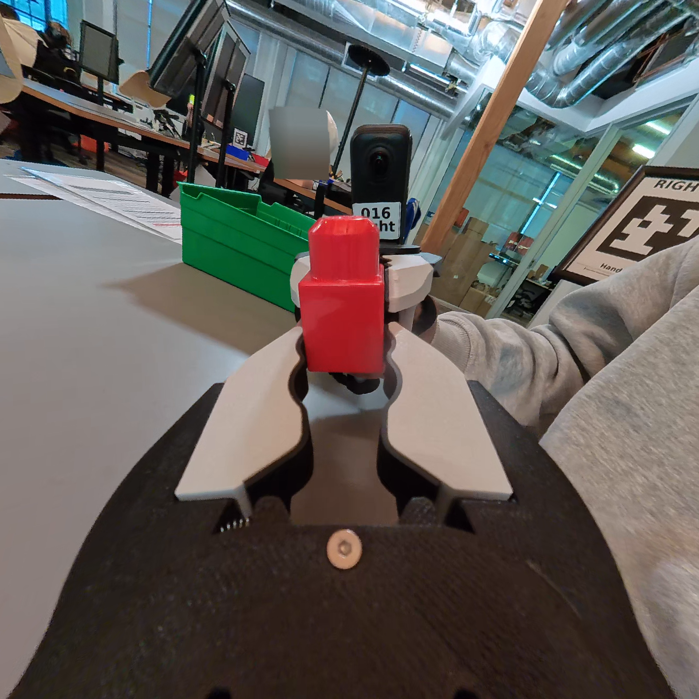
pixel (177, 483) distance from lens: 6.4 centimetres
distance pixel (423, 45) to pixel (177, 483): 576.4 centimetres
viewer distance to pixel (117, 440): 17.3 centimetres
